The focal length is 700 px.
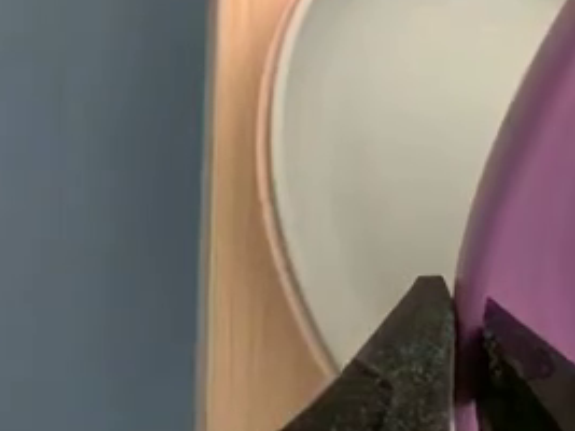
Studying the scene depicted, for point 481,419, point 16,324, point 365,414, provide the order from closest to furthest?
point 365,414
point 481,419
point 16,324

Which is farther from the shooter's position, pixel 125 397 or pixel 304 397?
pixel 125 397

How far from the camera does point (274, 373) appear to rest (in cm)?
17.0

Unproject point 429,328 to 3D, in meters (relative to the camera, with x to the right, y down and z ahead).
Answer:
(0.018, 0.014, 0.085)

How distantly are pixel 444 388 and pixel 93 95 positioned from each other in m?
0.28

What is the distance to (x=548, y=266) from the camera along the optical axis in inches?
4.12

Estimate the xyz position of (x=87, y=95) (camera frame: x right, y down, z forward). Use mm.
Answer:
(-88, -54, 325)

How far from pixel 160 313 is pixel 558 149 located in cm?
24.2

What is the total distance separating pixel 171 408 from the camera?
0.990 feet

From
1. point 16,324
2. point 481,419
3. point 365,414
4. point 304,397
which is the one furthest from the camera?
point 16,324

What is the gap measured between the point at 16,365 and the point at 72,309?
0.094 feet

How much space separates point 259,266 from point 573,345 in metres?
0.08

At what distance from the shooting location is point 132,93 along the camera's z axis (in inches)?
13.13

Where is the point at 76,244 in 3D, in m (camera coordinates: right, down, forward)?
(-0.086, 0.012, 0.306)

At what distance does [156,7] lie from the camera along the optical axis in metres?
0.35

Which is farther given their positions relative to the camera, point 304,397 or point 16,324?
point 16,324

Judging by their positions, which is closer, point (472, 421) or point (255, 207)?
point (472, 421)

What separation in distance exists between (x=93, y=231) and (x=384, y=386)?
0.26m

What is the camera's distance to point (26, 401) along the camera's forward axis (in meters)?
0.28

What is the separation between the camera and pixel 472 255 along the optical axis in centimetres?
9.5

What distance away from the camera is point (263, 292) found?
0.17 meters

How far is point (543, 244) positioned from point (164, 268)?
234 mm

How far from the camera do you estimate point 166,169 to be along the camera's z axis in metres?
0.33
